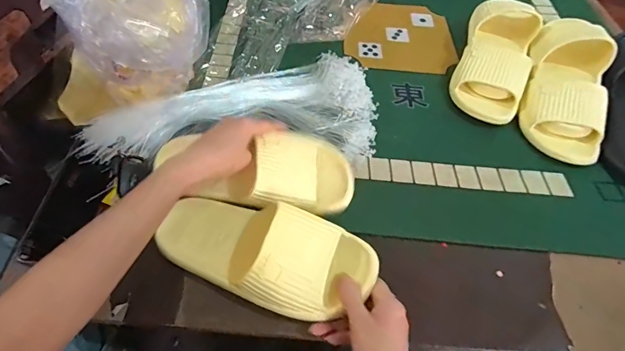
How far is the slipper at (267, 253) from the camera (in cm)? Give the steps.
Edge pixels: (173, 207), (368, 297)
True span across the view ≈ 23.4 cm
Span in pixels = √((368 - 173)² + (297 - 207)²) = 215 px
Focal length ≈ 380 px
Depth = focal length × true span / span in pixels = 380 × 23.4 / 215 = 41.4 cm
